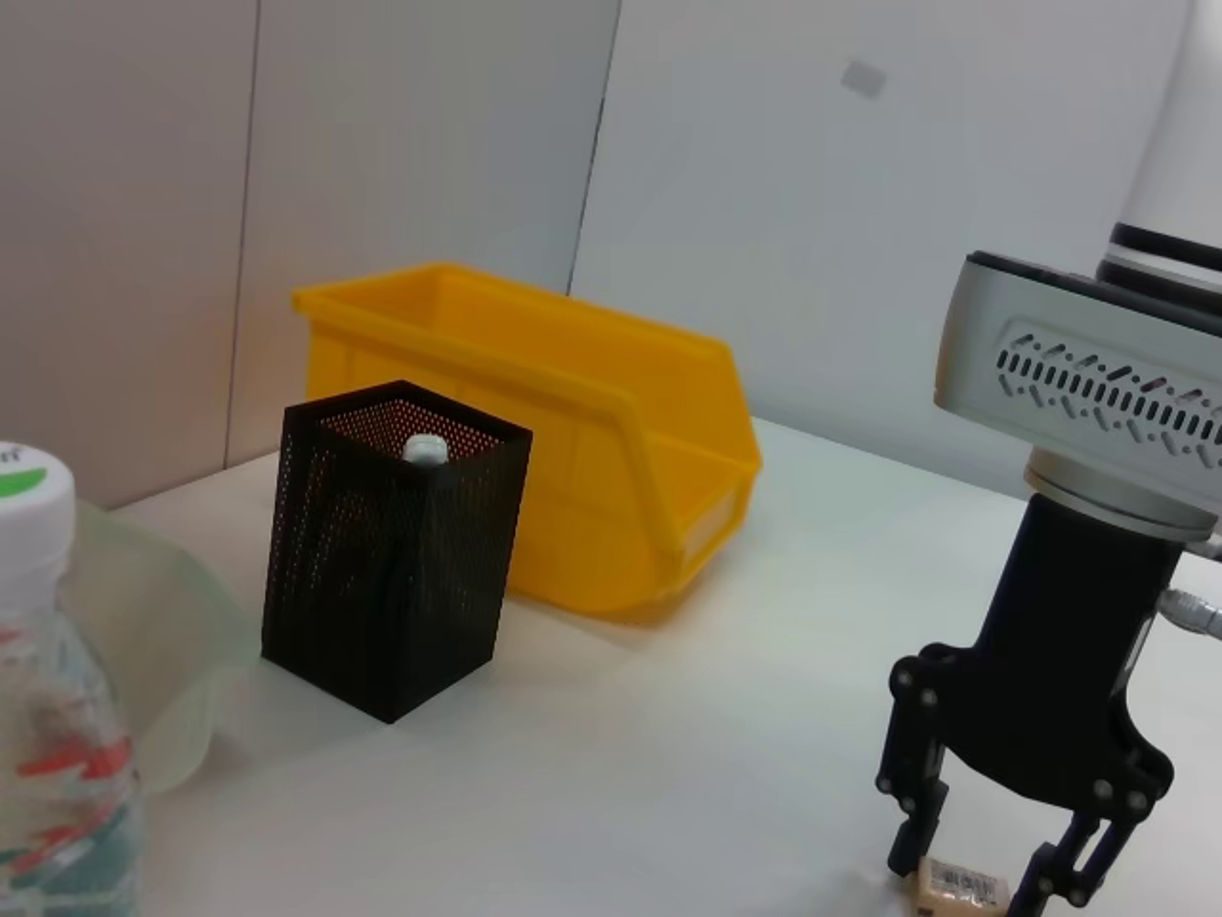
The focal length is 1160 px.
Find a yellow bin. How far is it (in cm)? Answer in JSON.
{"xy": [575, 430], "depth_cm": 52.7}
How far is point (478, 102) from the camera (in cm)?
76.8
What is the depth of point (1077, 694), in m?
0.338
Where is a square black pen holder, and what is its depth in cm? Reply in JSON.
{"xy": [390, 545], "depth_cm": 43.4}
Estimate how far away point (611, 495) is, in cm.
53.1
